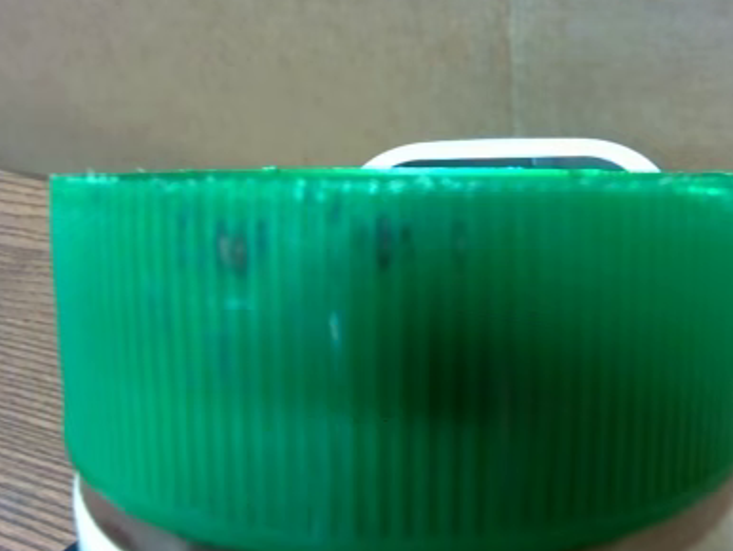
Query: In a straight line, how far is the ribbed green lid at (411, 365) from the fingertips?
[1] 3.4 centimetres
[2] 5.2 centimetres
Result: 2
